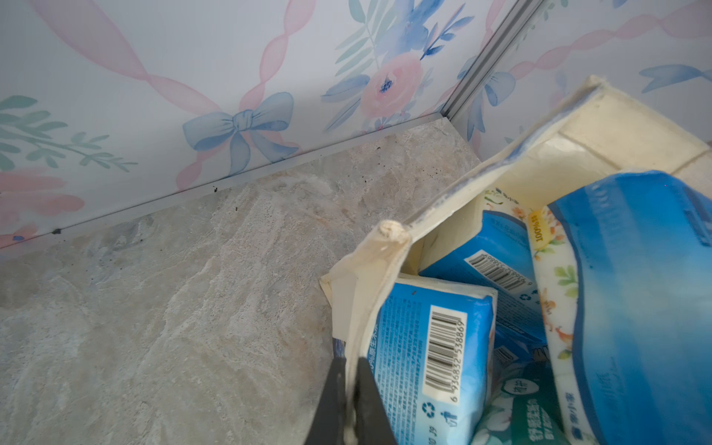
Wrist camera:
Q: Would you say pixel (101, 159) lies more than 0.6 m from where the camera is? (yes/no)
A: no
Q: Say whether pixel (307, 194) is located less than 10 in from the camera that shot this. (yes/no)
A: no
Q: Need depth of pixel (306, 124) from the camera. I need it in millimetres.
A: 393 mm
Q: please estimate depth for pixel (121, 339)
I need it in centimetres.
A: 25.9 cm
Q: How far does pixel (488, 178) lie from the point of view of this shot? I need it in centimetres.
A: 11.9 cm
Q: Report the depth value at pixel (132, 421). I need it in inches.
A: 9.4 in
